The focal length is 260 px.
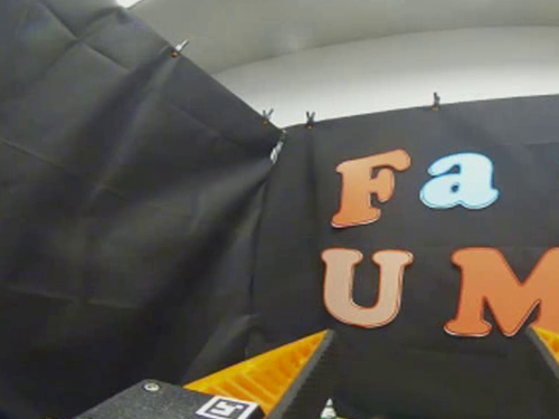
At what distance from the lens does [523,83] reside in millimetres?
700

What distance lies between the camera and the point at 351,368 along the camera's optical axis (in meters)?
0.722

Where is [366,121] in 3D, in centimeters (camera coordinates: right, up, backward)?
(28.9, 31.9, -86.4)

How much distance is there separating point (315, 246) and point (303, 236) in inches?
2.08

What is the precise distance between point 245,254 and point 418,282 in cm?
57.2

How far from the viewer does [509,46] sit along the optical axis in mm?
784

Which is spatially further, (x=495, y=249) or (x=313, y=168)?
(x=313, y=168)

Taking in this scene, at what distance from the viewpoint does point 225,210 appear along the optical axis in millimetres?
853

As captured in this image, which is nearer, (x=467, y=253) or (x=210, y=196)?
(x=467, y=253)

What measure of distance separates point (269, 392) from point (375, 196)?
0.761 m

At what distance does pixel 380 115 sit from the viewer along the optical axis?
843 mm

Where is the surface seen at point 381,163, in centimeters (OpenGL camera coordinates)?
(32.3, 15.1, -78.5)

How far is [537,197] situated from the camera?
436mm

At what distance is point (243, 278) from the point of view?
90.0 centimetres

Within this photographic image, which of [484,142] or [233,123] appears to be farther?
[233,123]

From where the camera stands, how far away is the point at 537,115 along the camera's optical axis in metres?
0.470

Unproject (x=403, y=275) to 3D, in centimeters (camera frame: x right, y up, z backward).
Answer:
(34.4, -19.5, -67.1)

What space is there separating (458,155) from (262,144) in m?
0.667

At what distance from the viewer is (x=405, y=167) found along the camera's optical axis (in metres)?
0.738

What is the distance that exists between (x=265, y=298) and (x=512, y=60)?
155.5cm

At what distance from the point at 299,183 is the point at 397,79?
2.396 ft
